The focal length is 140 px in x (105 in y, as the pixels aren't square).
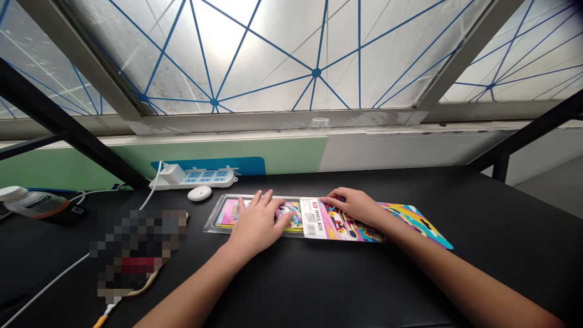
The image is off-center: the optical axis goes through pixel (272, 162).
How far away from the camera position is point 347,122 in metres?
0.442

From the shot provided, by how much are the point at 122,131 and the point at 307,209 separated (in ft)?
1.928

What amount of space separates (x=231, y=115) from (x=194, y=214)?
0.360m

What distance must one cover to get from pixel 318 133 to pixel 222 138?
0.279m

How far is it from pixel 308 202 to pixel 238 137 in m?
0.303

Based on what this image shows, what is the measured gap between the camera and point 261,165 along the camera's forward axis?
0.481 meters

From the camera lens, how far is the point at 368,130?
0.417 meters

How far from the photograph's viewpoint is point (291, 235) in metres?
0.272

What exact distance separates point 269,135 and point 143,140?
365 millimetres

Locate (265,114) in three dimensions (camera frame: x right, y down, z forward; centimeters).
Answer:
(-2.0, -18.6, 42.2)

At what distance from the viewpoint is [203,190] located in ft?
1.286

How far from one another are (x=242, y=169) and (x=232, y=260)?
0.326m

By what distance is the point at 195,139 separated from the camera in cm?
42.4

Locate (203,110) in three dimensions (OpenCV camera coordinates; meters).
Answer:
(-0.190, -0.191, 0.394)

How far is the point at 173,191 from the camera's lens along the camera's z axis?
427 millimetres

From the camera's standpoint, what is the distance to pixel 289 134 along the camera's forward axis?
1.372 feet

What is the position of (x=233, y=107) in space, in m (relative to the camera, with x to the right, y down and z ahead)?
(-0.108, -0.200, 0.395)

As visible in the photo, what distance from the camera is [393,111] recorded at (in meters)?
0.429
